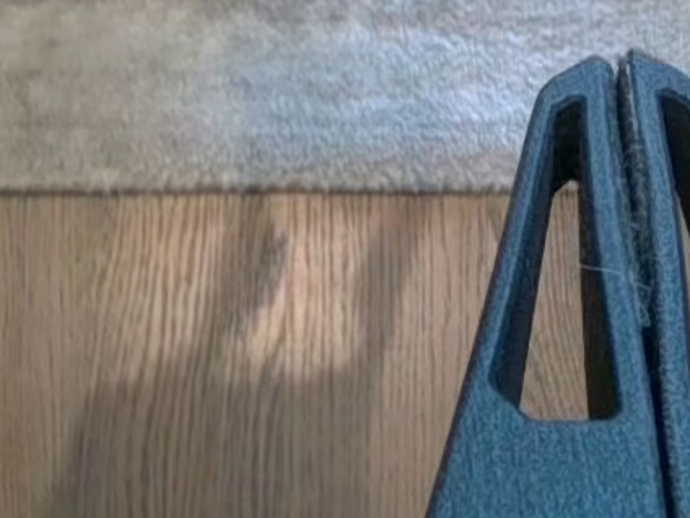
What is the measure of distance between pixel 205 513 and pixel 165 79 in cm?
27.1

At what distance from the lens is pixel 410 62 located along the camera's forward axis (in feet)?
2.18

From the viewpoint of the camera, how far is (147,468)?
2.268ft

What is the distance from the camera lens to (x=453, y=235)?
2.160ft

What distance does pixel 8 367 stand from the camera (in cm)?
71.4

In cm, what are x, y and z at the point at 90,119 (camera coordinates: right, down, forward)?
(-15.9, -9.1, 70.3)

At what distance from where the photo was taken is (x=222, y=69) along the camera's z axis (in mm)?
689

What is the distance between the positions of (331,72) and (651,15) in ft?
0.69

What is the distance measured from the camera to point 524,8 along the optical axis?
0.65 meters

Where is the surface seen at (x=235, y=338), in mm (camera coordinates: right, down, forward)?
(-64, 48, 685)

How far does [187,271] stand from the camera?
693 mm

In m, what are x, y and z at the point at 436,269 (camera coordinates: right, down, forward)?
(0.059, 0.007, 0.660)

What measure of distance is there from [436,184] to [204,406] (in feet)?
0.65

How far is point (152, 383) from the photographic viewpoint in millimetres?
694

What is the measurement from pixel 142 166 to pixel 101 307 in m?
0.09

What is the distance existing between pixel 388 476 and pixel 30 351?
0.786ft

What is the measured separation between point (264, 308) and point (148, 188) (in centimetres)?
10.7

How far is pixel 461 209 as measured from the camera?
0.66m
